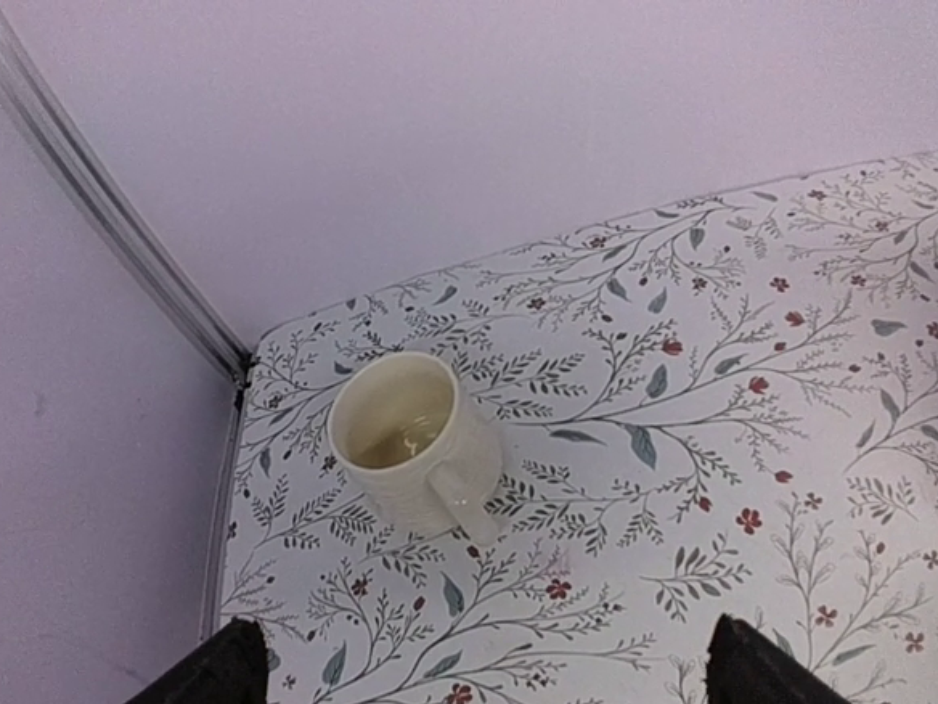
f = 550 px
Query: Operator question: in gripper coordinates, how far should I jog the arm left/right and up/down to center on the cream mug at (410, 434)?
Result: left 0.056 m, down 0.119 m
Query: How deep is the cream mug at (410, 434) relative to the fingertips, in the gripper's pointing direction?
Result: around 0.277 m
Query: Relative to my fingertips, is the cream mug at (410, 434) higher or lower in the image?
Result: higher
